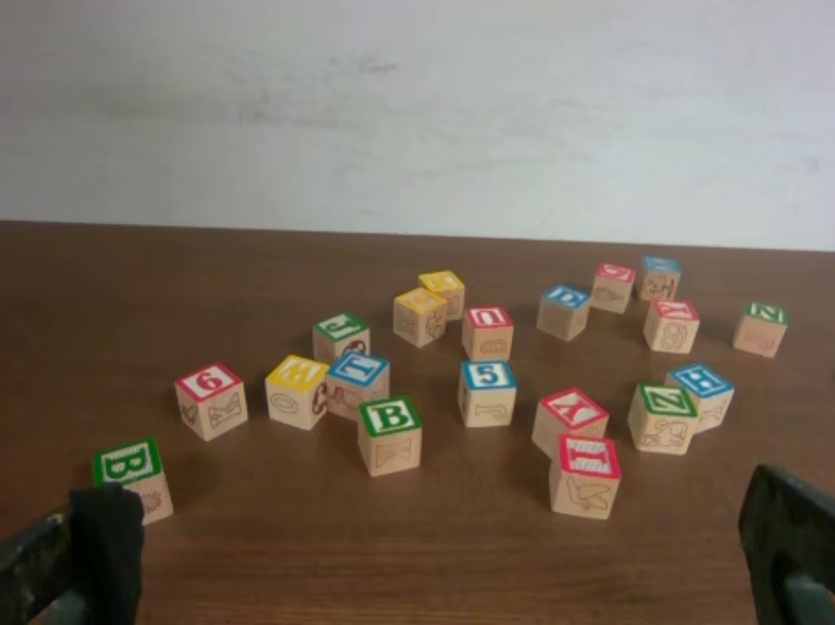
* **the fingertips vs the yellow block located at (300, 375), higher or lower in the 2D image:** lower
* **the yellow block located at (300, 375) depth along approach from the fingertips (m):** 0.233
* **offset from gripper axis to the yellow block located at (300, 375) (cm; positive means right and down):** (-7.7, 12.3)
